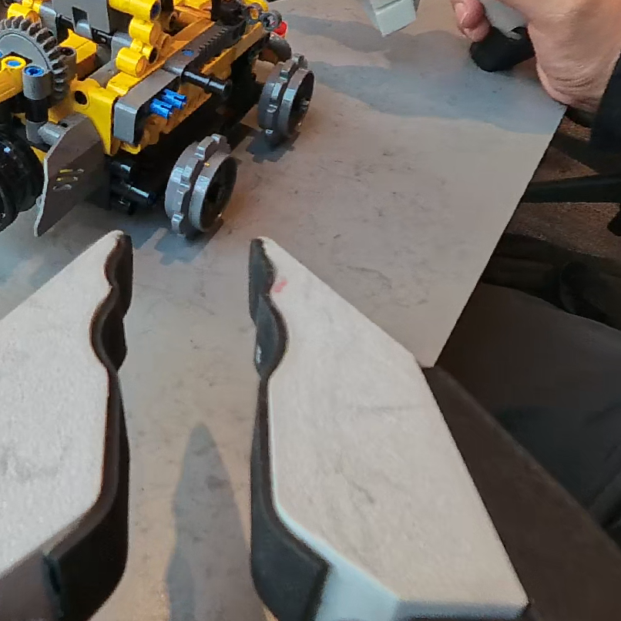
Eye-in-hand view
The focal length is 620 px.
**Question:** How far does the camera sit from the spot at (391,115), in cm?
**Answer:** 33.9 cm.

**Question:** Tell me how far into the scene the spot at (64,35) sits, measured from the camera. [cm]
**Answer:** 21.8 cm.

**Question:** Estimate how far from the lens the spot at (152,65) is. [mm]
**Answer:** 212 mm.

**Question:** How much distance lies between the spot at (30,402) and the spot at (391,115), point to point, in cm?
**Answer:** 29.3 cm.

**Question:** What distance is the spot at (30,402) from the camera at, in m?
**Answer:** 0.081 m.

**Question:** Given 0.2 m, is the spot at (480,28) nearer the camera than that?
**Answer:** No.

